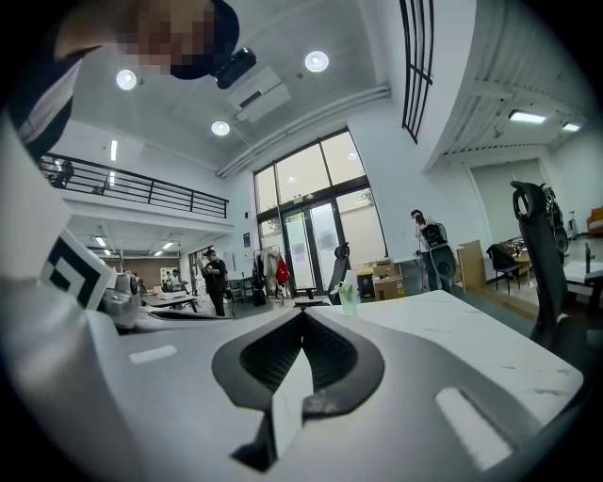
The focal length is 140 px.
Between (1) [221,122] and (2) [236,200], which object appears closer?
(1) [221,122]

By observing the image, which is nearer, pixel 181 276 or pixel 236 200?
pixel 236 200

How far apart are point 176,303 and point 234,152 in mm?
5483

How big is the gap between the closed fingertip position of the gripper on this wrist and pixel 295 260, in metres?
3.85

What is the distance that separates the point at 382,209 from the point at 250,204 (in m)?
3.78

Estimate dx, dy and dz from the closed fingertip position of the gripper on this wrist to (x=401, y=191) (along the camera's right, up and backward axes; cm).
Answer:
(204.2, 102.1, -239.6)

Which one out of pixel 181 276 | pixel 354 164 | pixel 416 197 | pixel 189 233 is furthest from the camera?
pixel 181 276

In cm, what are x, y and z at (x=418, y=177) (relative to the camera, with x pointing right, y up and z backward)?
(239.3, 126.4, -232.1)

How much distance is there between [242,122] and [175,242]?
482.3 centimetres

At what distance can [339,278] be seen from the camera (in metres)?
1.39

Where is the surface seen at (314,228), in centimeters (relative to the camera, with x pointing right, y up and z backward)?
(29.8, 26.9, -371.1)

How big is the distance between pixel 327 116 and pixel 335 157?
3.988 ft

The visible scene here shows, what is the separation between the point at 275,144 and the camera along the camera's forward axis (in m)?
3.92

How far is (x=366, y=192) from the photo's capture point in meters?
3.13

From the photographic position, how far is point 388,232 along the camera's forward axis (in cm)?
263.3

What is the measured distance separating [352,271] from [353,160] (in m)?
2.76

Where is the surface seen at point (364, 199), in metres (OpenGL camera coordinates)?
(1.449, 0.934, -3.147)

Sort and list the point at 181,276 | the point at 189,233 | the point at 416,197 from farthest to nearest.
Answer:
the point at 181,276, the point at 189,233, the point at 416,197

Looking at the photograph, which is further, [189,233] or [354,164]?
[189,233]

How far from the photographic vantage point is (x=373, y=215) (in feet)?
9.96

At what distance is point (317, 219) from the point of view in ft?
12.04

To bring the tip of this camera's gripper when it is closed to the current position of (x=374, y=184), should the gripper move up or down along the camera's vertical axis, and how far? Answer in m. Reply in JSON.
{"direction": "up", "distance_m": 1.237}

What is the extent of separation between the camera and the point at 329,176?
353.6 centimetres

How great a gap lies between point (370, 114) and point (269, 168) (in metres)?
3.49

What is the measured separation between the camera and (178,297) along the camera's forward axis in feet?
5.30

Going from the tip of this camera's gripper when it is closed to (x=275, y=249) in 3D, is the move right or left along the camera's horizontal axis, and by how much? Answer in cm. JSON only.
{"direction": "left", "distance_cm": 71.7}

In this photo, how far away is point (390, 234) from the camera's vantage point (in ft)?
8.56
